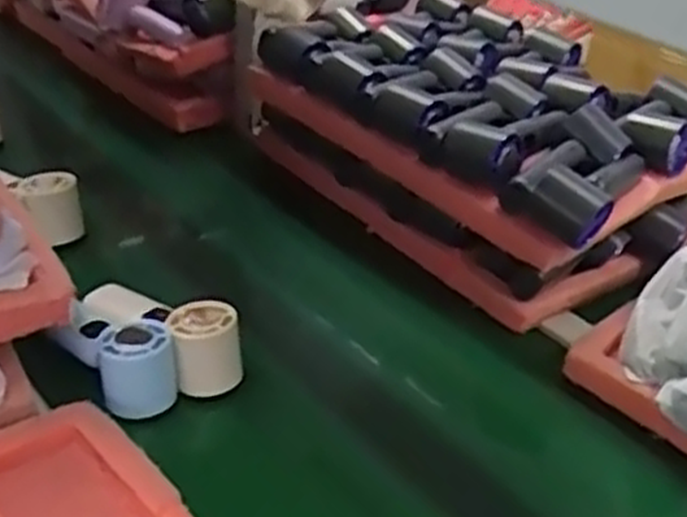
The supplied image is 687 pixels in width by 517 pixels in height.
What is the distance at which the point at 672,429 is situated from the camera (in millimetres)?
678

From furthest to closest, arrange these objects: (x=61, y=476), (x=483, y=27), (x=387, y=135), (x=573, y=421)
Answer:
(x=483, y=27)
(x=387, y=135)
(x=573, y=421)
(x=61, y=476)

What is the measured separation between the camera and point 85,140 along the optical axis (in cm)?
146.3

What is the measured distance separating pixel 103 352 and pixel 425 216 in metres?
0.372

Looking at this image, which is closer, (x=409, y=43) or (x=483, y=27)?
(x=409, y=43)

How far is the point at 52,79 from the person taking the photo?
144.5 centimetres

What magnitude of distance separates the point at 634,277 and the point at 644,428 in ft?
0.685

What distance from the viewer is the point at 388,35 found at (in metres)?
1.033

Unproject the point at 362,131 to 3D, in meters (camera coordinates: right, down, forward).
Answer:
(0.020, -0.131, 0.917)

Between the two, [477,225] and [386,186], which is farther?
[386,186]

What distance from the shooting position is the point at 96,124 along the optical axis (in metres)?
1.443

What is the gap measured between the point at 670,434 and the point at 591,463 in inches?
4.18

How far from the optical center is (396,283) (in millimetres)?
957

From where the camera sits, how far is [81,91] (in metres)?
1.397

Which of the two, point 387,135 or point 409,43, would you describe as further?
point 409,43

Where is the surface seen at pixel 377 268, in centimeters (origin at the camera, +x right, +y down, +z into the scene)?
(3.7, 1.1, 98.0)

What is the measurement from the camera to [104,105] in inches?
55.74

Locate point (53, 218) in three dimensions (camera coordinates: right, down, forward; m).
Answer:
(-0.272, -0.037, 0.833)

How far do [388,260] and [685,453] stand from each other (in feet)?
1.237

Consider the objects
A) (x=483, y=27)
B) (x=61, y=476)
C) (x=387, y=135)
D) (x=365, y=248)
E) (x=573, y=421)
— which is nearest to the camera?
(x=61, y=476)

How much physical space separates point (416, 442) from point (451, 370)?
8.3 cm

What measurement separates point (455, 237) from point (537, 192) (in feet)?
0.398

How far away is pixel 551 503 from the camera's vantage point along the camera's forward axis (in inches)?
32.67
